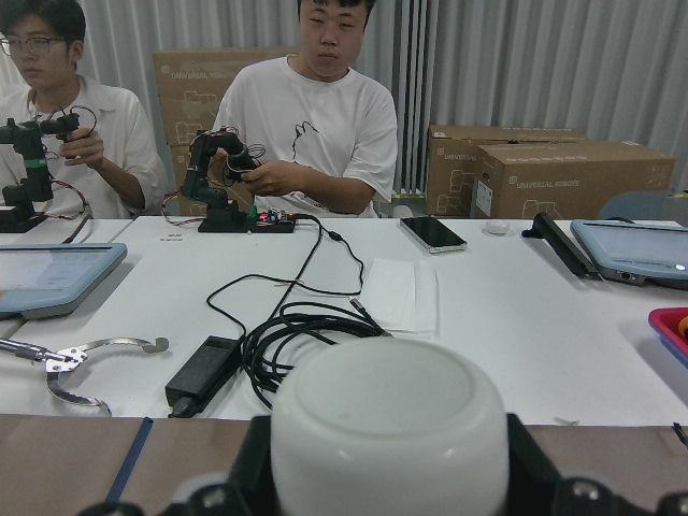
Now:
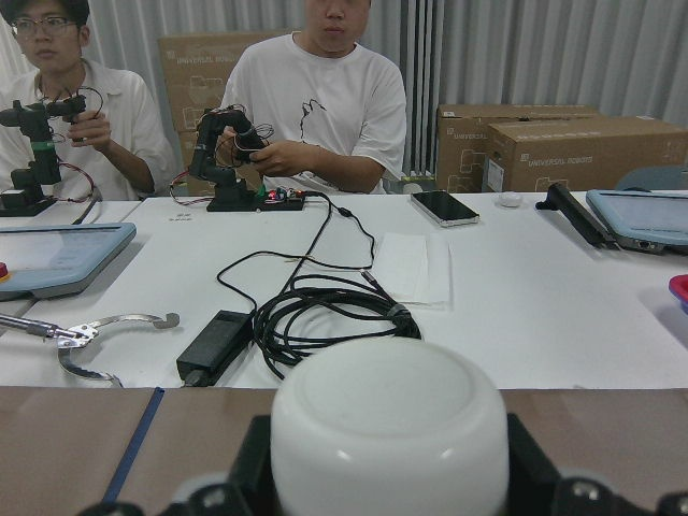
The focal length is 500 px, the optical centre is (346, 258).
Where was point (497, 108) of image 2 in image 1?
[486, 129]
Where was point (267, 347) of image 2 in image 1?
[255, 374]
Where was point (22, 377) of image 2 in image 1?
[9, 401]
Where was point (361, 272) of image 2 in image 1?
[350, 299]
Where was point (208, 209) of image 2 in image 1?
[199, 229]
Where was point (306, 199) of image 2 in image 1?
[297, 222]
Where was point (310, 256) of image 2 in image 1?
[299, 280]
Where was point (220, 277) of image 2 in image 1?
[210, 301]
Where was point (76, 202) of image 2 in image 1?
[67, 219]
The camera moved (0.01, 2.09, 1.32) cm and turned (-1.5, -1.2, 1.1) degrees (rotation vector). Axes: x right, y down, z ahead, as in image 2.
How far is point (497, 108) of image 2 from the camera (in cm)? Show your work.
Same point in image 1: (486, 129)
Lens distortion: small
Corrected for the turn = (486, 129) rotated by (1.5, 1.2, -1.1) degrees = (496, 111)
Disparity in y = 111 - 108 = 3 px, too small to triangulate
Depth by eye ≈ 297.3 cm
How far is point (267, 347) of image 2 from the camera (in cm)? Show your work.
Same point in image 1: (255, 374)
Lens distortion: small
Corrected for the turn = (255, 374) rotated by (1.5, 1.2, -1.1) degrees = (268, 362)
Disparity in y = 362 - 347 = 15 px
Pixels from centre = 362 - 258 = 104 px
Depth = (focal length · move down - pixels from centre · move ahead) / disparity = (500 · 2.09 - 104 · 1.32) / 15 = (1045 - 137.28) / 15 = 907.72 / 15 = 60.5 cm
